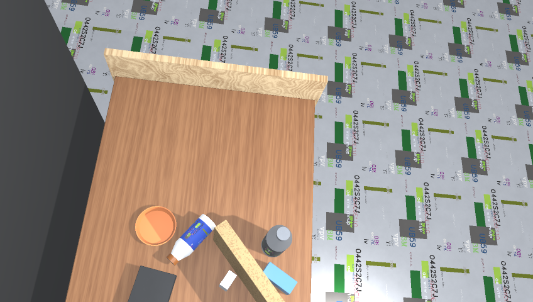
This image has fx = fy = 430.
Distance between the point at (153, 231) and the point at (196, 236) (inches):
5 in
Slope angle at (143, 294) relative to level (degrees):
0°
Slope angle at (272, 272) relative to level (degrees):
0°
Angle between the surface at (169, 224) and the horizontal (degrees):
1°
